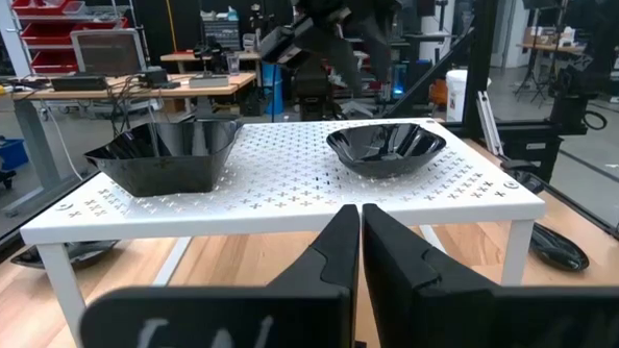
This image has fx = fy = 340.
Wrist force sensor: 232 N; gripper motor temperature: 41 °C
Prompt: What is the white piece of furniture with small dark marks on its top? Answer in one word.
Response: Table

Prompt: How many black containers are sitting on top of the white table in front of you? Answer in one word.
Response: Two

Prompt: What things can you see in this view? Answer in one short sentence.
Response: I see a white patterned table with black containers on it, a wooden floor, desks with a monitor, red bins and my black gripper.

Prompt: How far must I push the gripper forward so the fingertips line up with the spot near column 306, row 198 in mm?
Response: About 105 millimeters

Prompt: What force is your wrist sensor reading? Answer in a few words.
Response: 232 N

